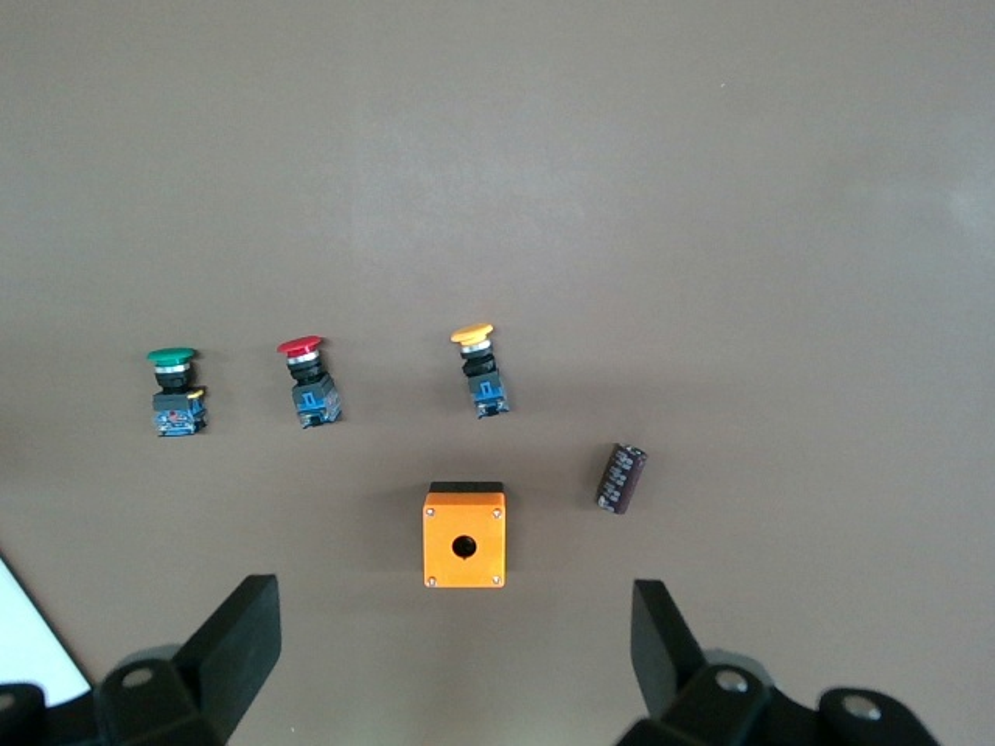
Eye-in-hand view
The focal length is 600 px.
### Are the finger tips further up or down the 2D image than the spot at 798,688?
Up.

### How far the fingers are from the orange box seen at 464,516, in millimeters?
Approx. 373 millimeters.

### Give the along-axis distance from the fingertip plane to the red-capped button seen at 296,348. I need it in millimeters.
Approx. 374 millimeters.

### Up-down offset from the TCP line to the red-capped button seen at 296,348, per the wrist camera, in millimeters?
40 millimeters up.

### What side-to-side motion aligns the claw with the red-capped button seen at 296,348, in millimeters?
166 millimeters left.

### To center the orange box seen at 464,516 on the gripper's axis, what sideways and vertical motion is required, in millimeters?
19 millimeters left and 107 millimeters down.

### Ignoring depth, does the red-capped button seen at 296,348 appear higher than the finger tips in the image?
Yes.

